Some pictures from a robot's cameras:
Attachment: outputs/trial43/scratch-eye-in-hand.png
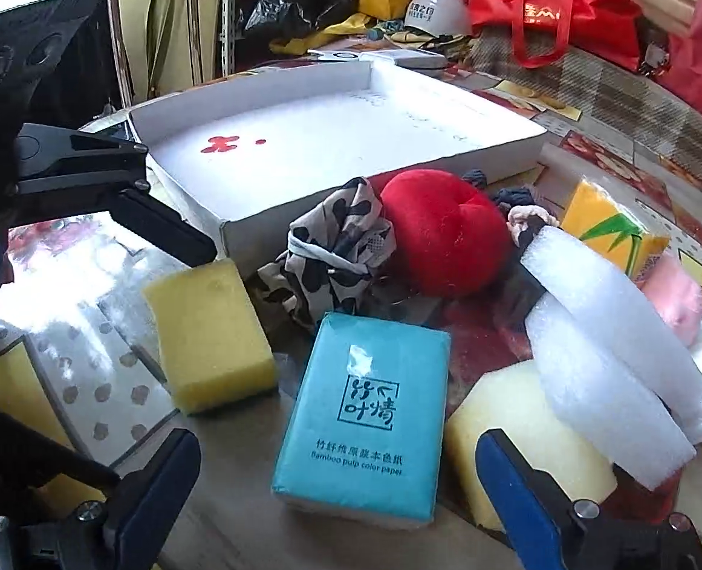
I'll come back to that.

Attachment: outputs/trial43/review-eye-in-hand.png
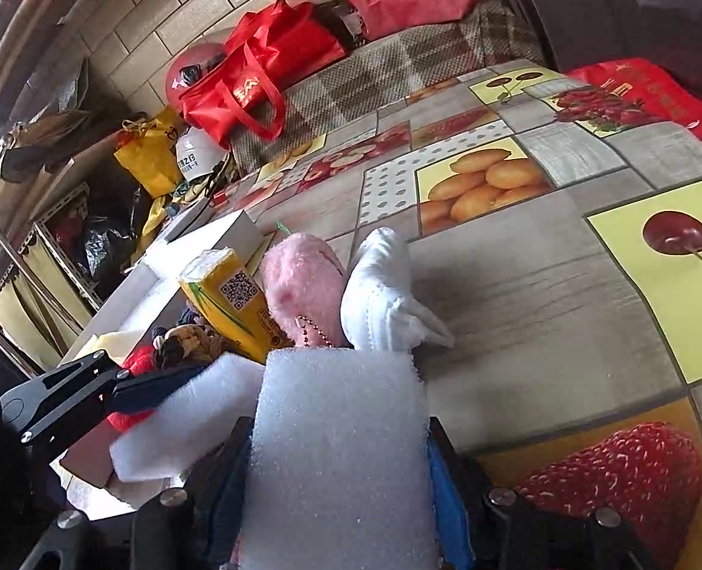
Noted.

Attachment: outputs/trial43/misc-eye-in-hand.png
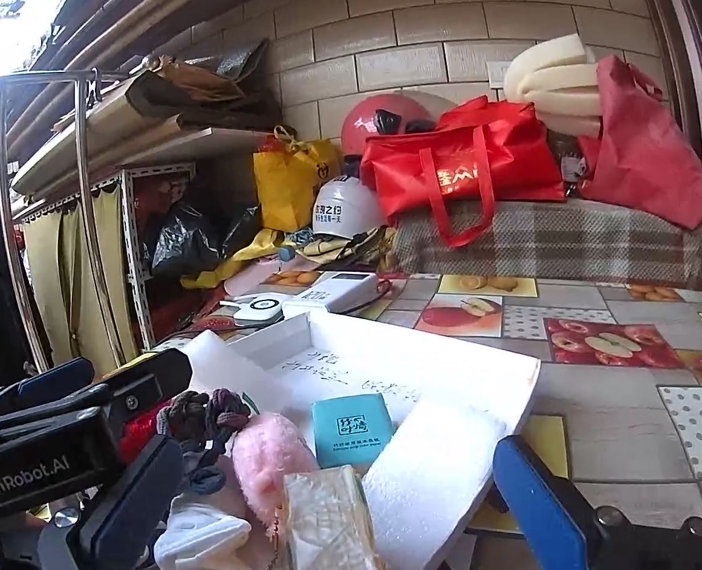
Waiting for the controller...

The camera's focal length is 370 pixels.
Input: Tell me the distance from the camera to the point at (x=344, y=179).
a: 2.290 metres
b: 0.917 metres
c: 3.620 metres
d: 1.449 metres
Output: b
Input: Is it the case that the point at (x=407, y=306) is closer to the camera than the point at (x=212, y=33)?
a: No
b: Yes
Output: b
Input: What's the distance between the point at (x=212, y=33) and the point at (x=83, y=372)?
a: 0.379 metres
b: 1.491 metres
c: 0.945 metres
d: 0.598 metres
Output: b
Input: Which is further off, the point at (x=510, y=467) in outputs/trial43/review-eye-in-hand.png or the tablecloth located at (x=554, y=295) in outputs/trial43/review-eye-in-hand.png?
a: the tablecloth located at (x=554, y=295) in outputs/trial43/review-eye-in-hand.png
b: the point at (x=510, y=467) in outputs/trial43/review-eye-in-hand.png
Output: a
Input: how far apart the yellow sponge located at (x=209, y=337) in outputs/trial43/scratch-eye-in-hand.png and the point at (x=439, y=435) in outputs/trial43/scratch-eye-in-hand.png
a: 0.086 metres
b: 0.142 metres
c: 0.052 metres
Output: a
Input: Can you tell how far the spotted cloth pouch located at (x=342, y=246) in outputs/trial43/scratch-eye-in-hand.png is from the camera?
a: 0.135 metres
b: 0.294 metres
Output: a
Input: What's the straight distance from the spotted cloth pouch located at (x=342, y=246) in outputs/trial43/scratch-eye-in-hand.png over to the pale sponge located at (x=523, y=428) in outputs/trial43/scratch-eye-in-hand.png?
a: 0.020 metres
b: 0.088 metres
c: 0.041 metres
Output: b
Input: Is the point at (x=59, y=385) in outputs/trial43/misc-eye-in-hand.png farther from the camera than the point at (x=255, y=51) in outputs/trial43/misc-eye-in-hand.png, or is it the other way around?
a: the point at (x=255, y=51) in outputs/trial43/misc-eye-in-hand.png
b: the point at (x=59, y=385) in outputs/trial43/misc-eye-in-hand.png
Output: a
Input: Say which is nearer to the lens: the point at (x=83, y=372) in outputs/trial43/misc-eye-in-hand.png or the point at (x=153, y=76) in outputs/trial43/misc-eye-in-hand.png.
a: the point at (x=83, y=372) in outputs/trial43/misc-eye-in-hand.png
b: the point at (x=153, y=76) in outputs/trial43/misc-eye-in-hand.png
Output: a
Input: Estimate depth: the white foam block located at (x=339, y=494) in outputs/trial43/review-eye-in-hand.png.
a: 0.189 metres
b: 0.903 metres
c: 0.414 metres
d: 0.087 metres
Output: d
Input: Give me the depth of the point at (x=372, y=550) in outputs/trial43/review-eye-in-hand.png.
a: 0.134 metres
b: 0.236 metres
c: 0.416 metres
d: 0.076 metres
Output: d
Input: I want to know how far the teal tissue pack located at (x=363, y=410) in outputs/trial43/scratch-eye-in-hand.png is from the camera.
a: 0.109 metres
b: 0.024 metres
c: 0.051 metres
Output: a
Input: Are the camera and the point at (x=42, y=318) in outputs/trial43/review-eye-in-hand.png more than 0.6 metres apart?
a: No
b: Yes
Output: b
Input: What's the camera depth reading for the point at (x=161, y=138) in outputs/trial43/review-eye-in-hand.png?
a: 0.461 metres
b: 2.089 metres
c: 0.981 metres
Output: c
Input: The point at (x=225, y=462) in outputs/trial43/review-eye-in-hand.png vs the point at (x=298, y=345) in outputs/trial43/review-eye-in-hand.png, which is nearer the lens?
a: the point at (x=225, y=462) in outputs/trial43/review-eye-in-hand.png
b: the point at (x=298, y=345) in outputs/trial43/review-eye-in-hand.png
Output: a
